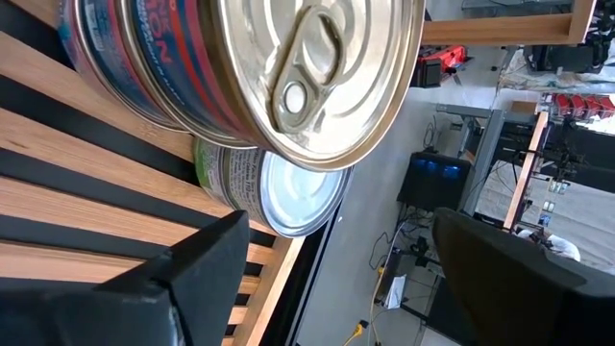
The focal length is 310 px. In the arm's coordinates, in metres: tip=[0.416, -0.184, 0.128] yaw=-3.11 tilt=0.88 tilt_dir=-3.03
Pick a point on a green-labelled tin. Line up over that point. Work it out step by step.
Green-labelled tin: at (259, 183)
Spot straight below the gripper: (164, 163)
Offset right in the image ≈ 0.019 m
Offset up in the image ≈ -0.003 m
Image right, in the arm's axes = (cos(yaw), sin(yaw)) = (cos(-3.11), sin(-3.11)) = (-1.000, -0.032)
Image up, in the arm's axes = (-sin(yaw), cos(yaw)) = (0.032, -1.000)
Move = offset right · image right + offset up · image up = 0.019 · (-1.000, -0.032) + (-0.003) · (0.032, -1.000) = (-0.019, 0.002) m
Goal = tip + move = (0.416, -0.184) + (-0.019, 0.002) = (0.397, -0.182) m
Distance to move = √((-0.019)² + 0.002²) = 0.019 m
Lined up before the move (within 0.02 m)? 0.019 < 0.02, so yes
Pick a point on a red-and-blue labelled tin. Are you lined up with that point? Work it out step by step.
Red-and-blue labelled tin: at (279, 66)
Spot straight below the gripper: (164, 163)
Offset right in the image ≈ -0.027 m (as if seen from straight overhead; perspective puts the point's pixel right of the landing spot)
Offset up in the image ≈ 0.052 m
Image right, in the arm's axes = (cos(yaw), sin(yaw)) = (cos(-3.11), sin(-3.11)) = (-1.000, -0.032)
Image up, in the arm's axes = (-sin(yaw), cos(yaw)) = (0.032, -1.000)
Move = offset right · image right + offset up · image up = -0.027 · (-1.000, -0.032) + 0.052 · (0.032, -1.000) = (0.029, -0.051) m
Goal = tip + move = (0.416, -0.184) + (0.029, -0.051) = (0.445, -0.235) m
Distance to move = √(0.029² + (-0.051)²) = 0.059 m
Lined up (within 0.02 m)? 0.059 ≥ 0.02, so no
